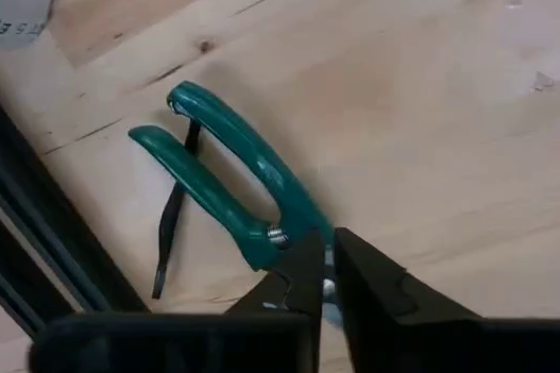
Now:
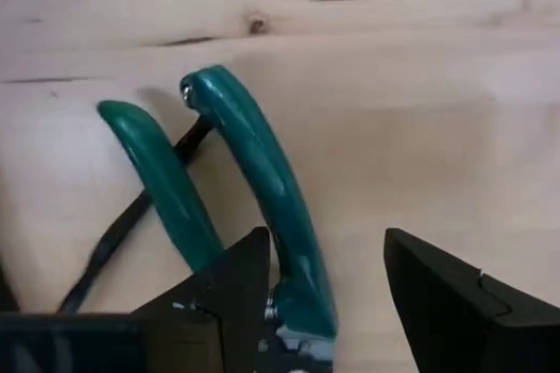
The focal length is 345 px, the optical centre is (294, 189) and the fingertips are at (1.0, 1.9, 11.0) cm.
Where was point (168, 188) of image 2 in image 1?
[192, 176]
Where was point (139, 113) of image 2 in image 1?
[155, 130]
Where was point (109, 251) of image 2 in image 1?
[171, 230]
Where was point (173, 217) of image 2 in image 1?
[203, 196]
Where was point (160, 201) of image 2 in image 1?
[190, 187]
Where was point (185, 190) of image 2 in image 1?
[203, 174]
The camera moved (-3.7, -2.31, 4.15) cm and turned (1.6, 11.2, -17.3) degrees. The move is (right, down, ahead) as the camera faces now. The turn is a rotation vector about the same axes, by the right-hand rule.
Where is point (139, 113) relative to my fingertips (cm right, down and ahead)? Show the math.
Match in image 1: (155, 130)
Lens distortion: small
With the camera's turn undone = (155, 130) rotated by (-1.6, -11.2, 17.3) degrees = (97, 81)
Disparity in x = 97 - 139 = -42 px
Pixels from centre = 97 - 294 = -197 px
Depth = (focal length * move right - pixels from centre * move ahead) / disparity = (345 * (-3.7) - (-197) * 4.15) / (-42) = (-1276.5 - (-817.55)) / (-42) = -458.95 / (-42) = 10.9 cm
Right of the camera = (x - centre x) * depth / focal length = (139 - 294) * 10.9 / 345 = -4.9 cm
Down from the camera = (y - centre y) * depth / focal length = (113 - 189) * 10.9 / 345 = -2.4 cm
Offset = (right, down, depth) - fingertips = (-4.9, -2.4, 10.9) - (1.0, 1.9, 11.0) = (-5.9, -4.3, -0.1) cm
Is that point where the fingertips would close? no
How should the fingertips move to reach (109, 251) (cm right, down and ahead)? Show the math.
Match in image 1: (171, 230)
Lens distortion: small
With the camera's turn undone = (171, 230) rotated by (-1.6, -11.2, 17.3) degrees = (80, 191)
Disparity in y = 191 - 251 = -60 px
Pixels from centre = 191 - 189 = 2 px
Depth = (focal length * move down - pixels from centre * move ahead) / disparity = (345 * (-2.31) - 2 * 4.15) / (-60) = (-796.95 - 8.3) / (-60) = -805.25 / (-60) = 13.4 cm
Right of the camera = (x - centre x) * depth / focal length = (109 - 294) * 13.4 / 345 = -7.2 cm
Down from the camera = (y - centre y) * depth / focal length = (251 - 189) * 13.4 / 345 = 2.4 cm
Offset = (right, down, depth) - fingertips = (-7.2, 2.4, 13.4) - (1.0, 1.9, 11.0) = (-8.2, 0.5, 2.4) cm
Is that point where the fingertips would close? no
